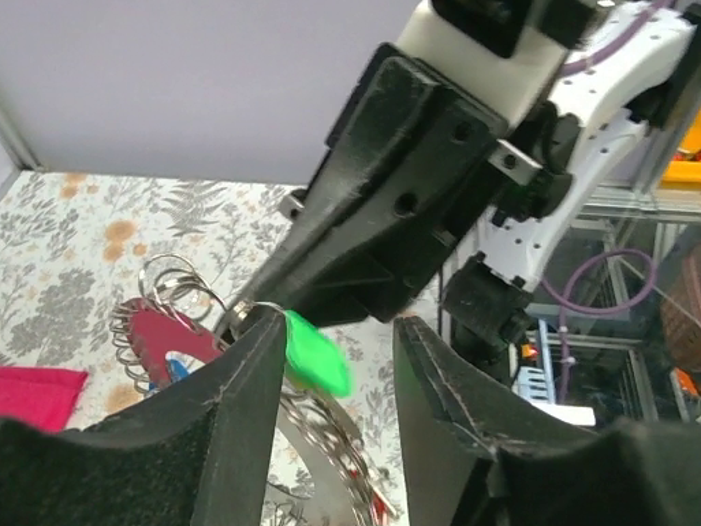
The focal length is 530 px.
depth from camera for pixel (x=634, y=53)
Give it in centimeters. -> 40.8 cm
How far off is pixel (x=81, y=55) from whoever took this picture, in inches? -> 30.1 in
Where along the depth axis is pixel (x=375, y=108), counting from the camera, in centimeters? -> 20.0 cm
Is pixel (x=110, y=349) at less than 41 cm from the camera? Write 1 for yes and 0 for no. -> 0
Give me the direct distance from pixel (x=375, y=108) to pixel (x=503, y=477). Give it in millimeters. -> 166 mm
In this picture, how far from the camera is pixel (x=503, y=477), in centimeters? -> 5.5 cm
